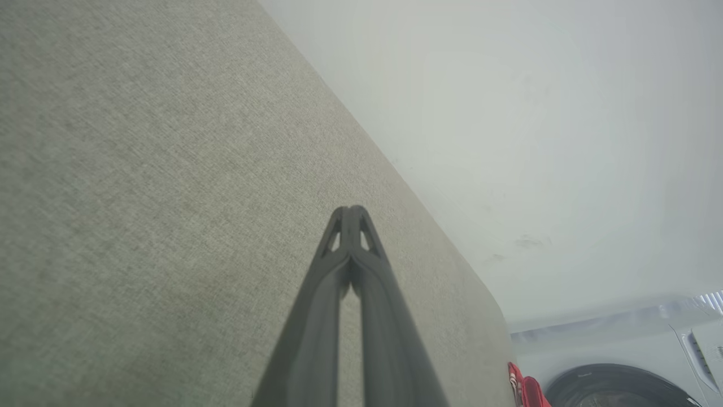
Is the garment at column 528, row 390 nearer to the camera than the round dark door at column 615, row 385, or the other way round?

the garment

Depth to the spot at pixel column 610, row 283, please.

871mm

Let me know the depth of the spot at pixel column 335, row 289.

72mm

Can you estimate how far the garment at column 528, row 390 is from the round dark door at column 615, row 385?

699mm

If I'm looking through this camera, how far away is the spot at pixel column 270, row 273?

185mm

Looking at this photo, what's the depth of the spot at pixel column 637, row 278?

846mm

